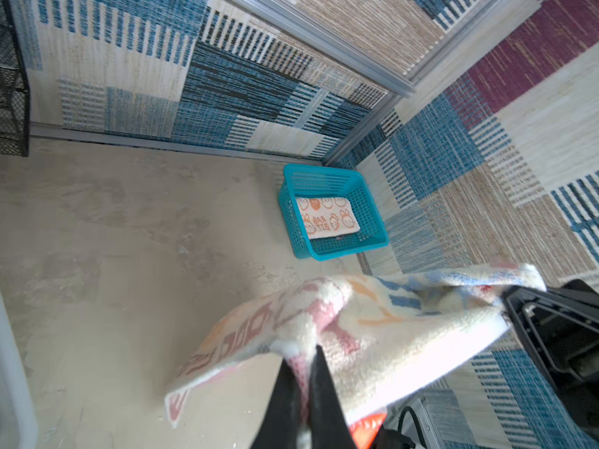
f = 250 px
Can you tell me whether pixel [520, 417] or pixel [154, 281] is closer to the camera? pixel [154, 281]
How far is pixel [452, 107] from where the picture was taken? 644 mm
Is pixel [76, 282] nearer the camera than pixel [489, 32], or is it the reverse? pixel [76, 282]
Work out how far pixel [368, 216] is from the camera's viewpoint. 848 mm
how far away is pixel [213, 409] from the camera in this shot 461 mm
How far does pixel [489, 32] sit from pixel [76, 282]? 983 mm
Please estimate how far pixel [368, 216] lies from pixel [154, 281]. 636 mm
